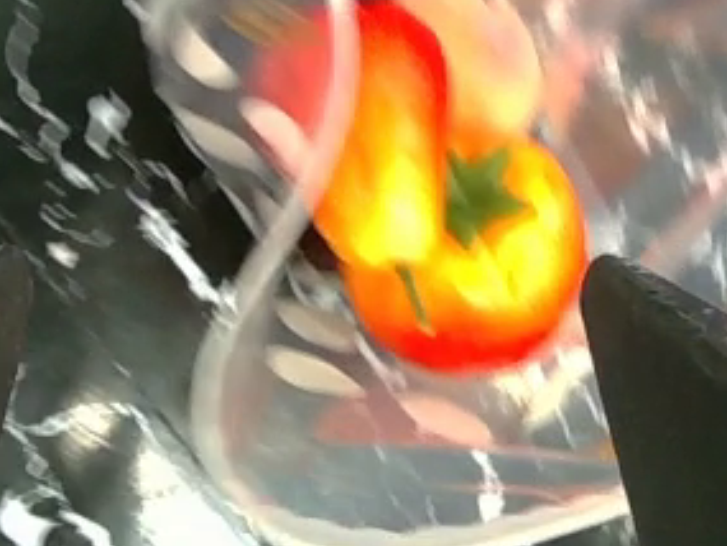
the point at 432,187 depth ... 28.4 cm
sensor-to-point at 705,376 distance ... 10.5 cm
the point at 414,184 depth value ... 28.0 cm
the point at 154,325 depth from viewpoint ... 36.2 cm
